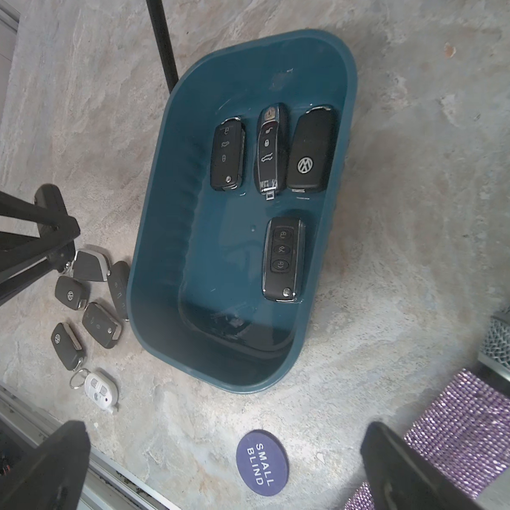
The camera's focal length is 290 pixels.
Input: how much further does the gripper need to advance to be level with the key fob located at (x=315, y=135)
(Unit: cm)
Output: Roughly 19.8 centimeters.
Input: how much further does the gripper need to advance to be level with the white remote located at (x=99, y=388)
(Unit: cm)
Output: Roughly 19.3 centimeters.
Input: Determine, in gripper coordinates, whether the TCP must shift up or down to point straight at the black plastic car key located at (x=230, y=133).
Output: Up.
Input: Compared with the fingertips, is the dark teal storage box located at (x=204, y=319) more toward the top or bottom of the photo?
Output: Top.
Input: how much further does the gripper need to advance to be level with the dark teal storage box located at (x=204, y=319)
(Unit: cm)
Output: Roughly 17.8 centimeters.
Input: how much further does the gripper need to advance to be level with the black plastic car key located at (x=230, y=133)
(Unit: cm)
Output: Roughly 24.7 centimeters.
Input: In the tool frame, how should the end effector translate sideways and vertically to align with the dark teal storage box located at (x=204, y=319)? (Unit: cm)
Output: Left by 2.2 centimeters, down by 8.9 centimeters.
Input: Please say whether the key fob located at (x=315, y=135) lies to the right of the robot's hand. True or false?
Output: true
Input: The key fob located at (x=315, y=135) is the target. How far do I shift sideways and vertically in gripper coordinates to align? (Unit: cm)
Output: Right by 7.4 centimeters, up by 7.3 centimeters.
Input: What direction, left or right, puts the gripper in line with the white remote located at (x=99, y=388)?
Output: left
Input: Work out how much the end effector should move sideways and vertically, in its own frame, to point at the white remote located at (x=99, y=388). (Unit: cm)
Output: Left by 15.7 centimeters, down by 20.0 centimeters.
